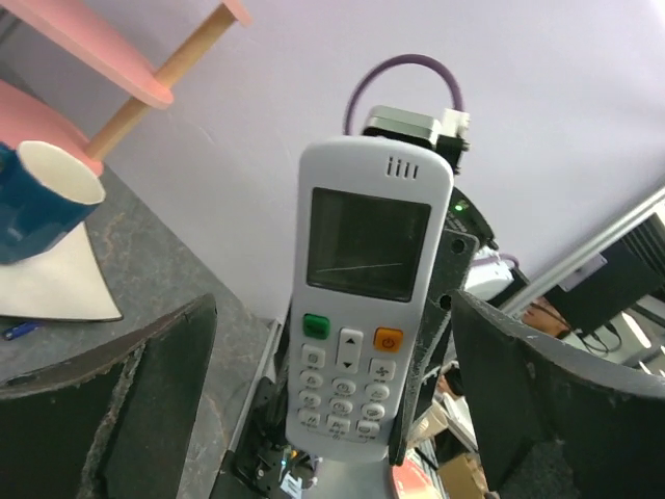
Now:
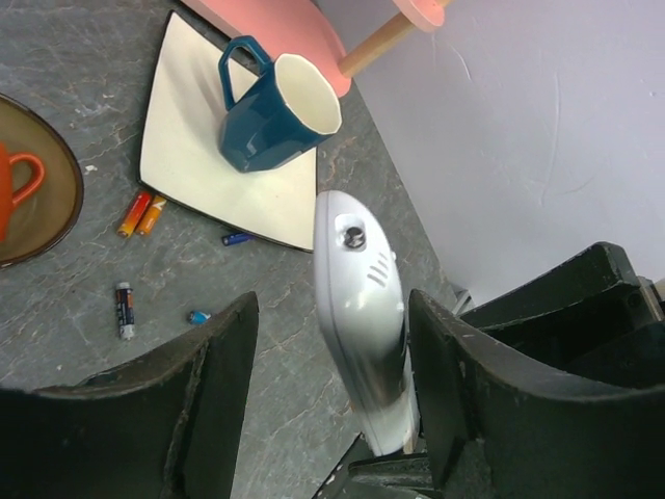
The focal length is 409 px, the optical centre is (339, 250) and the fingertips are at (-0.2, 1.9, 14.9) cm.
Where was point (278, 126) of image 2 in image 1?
[37, 209]
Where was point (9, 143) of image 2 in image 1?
out of view
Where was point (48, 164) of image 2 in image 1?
out of view
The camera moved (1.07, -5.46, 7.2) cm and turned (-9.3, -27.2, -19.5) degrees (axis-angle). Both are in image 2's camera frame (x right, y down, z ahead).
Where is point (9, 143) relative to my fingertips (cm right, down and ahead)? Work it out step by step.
In image 1: out of view, so can't triangulate
Depth by eye ≈ 25.2 cm
Right of the camera ≈ -20.6 cm
Down from the camera ≈ -6.7 cm
From the fingertips = (right, down, depth) - fingertips = (-20.6, -6.7, 25.2) - (-0.2, 1.9, 14.9) = (-20.4, -8.6, 10.3) cm
Would closing now pinch that exact spot? no
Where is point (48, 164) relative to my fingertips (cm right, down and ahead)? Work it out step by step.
In image 1: out of view, so can't triangulate
Depth by eye ≈ 26.2 cm
Right of the camera ≈ -18.9 cm
Down from the camera ≈ -5.6 cm
From the fingertips = (right, down, depth) - fingertips = (-18.9, -5.6, 26.2) - (-0.2, 1.9, 14.9) = (-18.7, -7.5, 11.3) cm
Would closing now pinch that exact spot? no
